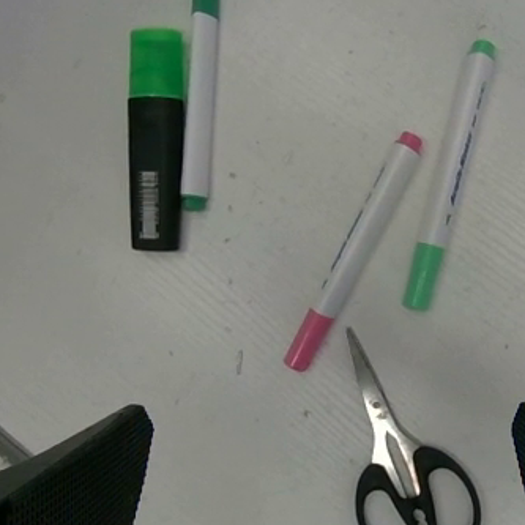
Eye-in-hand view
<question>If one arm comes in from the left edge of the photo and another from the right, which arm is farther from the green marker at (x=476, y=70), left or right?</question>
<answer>left</answer>
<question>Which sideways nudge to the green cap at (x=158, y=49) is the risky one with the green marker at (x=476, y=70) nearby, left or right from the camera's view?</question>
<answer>right</answer>
